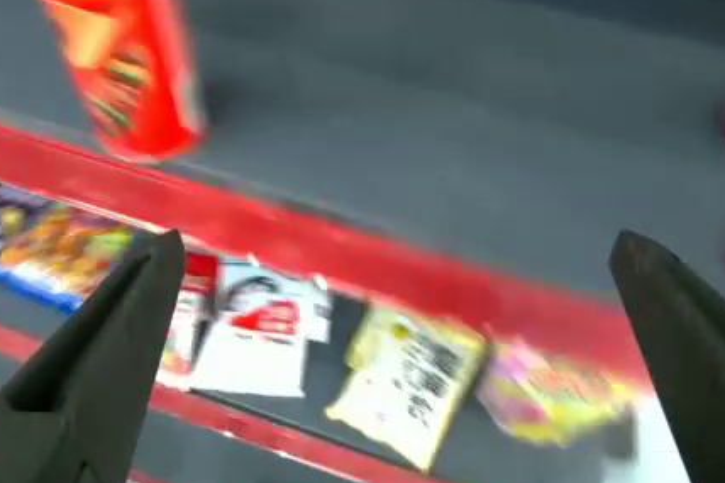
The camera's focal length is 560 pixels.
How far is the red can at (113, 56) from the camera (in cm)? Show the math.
Actual size ≈ 6.1 cm
Edge pixels: (68, 68), (188, 38)
Apparent size = √((188 - 68)² + (68 - 38)²) = 124 px
Depth = focal length · actual size / apparent size = 560 · 6.1 / 124 = 27.5 cm
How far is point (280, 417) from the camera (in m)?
0.681
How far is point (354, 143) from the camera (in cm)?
35.8
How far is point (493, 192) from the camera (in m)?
0.339
